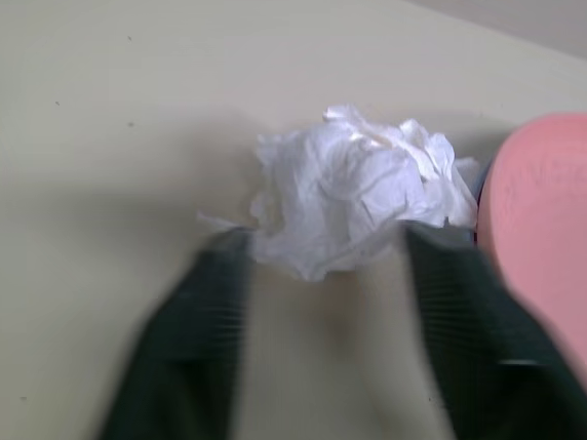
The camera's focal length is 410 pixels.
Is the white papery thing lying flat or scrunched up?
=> It is scrunched up into a loose, wrinkled wad.
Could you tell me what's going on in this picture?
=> Two dark gripper fingers reach toward a wrinkled white wad that looks like tissue or thin paper, resting on a pale beige surface. A smooth, rounded pink object sits at the right edge, with a bit of something blue peeking out beside it.
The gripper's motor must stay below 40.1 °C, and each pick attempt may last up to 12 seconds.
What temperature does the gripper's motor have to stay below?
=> The motor has to stay below 40.1 °C.
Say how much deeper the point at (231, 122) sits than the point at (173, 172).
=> Taking the point at (173, 172) as the reference, the point at (231, 122) is farther away by 2.1 cm.
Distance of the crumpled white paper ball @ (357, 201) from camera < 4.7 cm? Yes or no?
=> No.
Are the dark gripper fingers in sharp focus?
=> No, the dark fingers look quite blurry.
